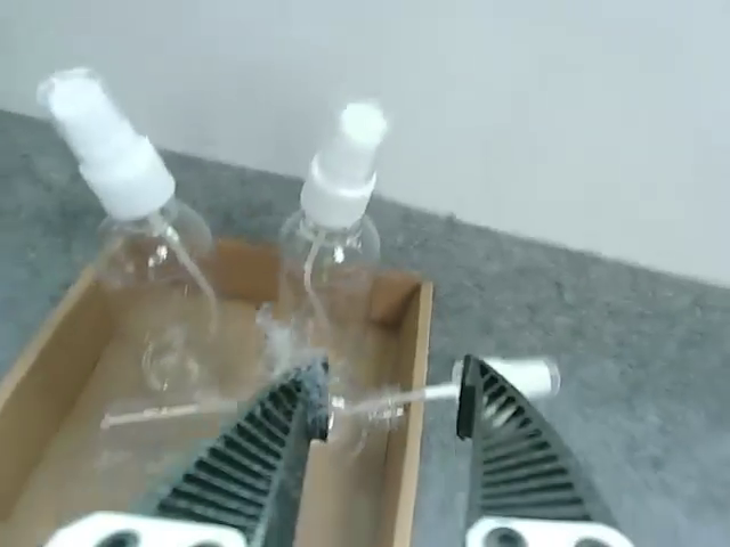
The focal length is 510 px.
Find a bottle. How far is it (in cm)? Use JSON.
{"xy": [327, 242], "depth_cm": 17.5}
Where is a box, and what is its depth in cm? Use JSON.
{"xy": [358, 501], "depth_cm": 21.8}
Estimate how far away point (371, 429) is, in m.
0.239
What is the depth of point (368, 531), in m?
0.211
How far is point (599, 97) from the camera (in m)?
0.269
